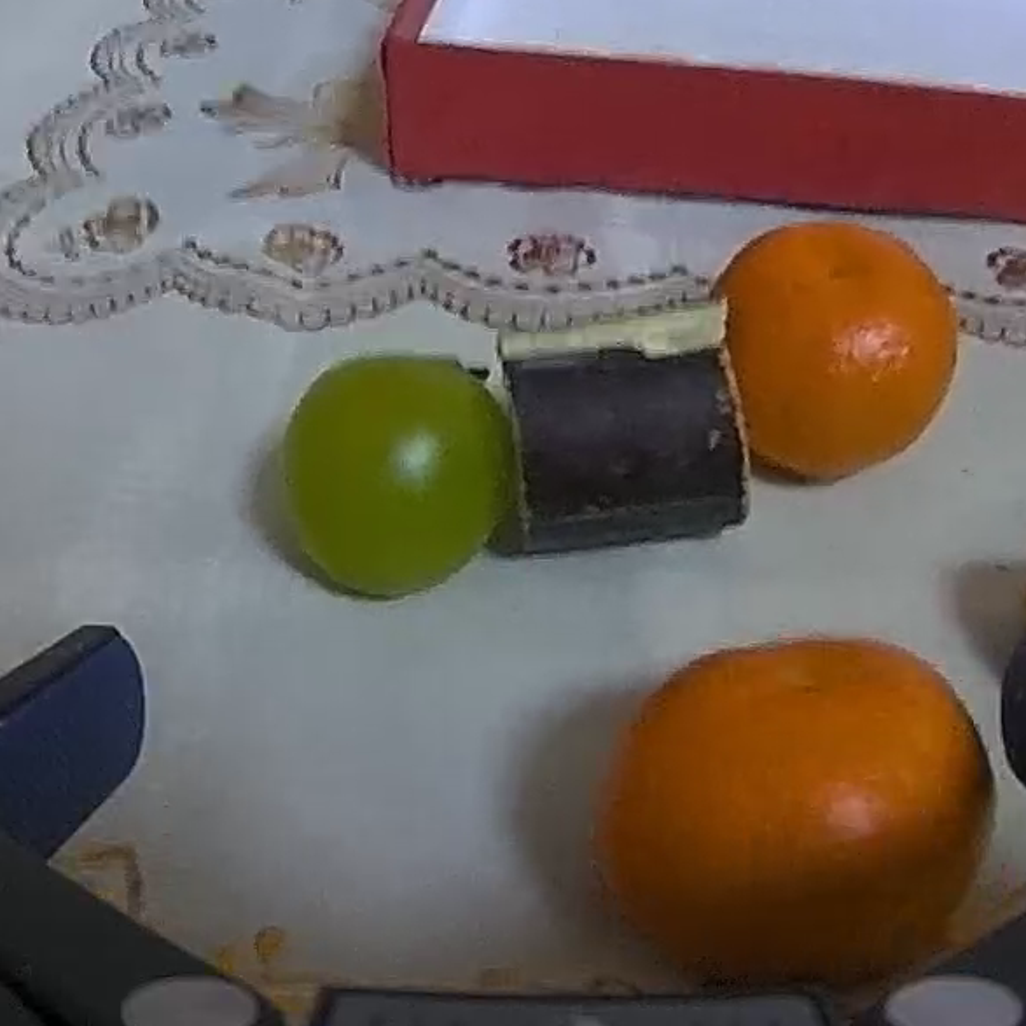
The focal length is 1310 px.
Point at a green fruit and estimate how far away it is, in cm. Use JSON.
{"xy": [392, 448], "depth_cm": 17.5}
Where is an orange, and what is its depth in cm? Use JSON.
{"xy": [799, 796], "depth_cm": 12.1}
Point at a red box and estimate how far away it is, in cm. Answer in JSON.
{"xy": [925, 109], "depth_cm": 26.6}
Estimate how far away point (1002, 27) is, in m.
0.382
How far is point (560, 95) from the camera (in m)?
0.273
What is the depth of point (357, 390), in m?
0.179
